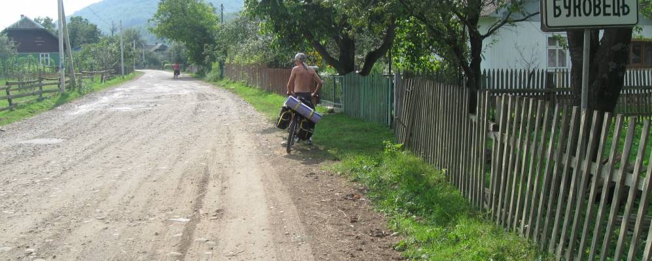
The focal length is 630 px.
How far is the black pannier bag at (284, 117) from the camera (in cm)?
1075.0
